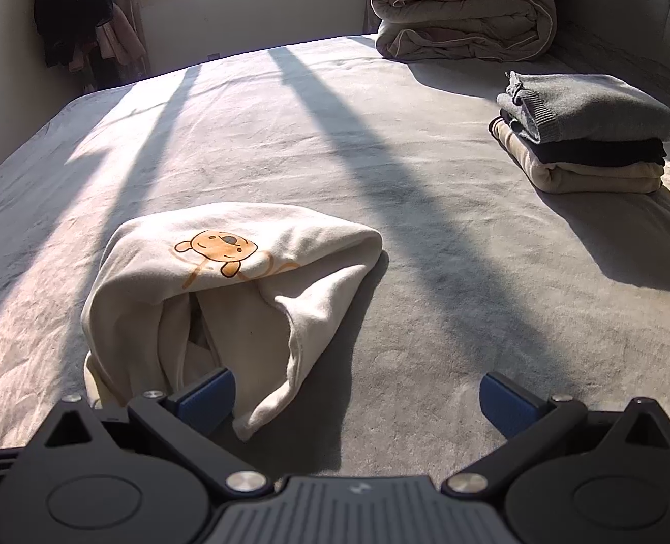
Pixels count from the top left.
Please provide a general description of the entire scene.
A crumpled cream garment with a cartoon bear face lies on a broad surface covered in pale grey fabric, in front of an open gripper. A neat stack of folded clothes sits to the right, and a rolled, bulky piece of bedding rests at the far edge. Bright light casts long shadows across the surface, and some clothing hangs in the far left corner.
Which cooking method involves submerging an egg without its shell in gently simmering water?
Poaching
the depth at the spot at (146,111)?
84.8cm
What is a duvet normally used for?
A duvet is normally used to keep a person warm in bed.
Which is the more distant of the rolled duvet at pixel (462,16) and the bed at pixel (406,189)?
The rolled duvet
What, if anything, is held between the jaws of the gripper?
Nothing is held between them.
